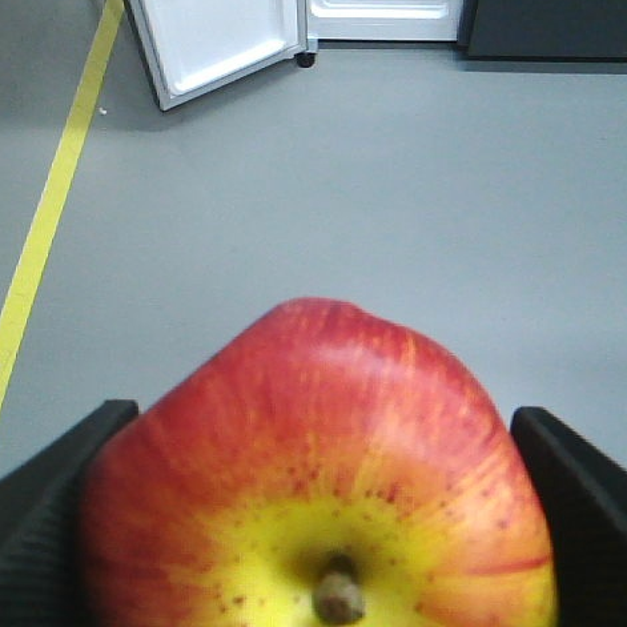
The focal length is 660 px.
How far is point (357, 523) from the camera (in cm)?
9.0
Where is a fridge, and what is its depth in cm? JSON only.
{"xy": [204, 37], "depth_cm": 138.3}
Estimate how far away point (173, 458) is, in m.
0.092
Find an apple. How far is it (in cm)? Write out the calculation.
Position in the image: (328, 477)
Edges: (93, 462), (522, 462)
Span in pixels = 522 - 93 = 429 px
Actual span ~ 6.4 cm
Depth = focal length * actual span / span in pixels = 660 * 6.4 / 429 = 9.8 cm
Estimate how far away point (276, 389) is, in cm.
9.4
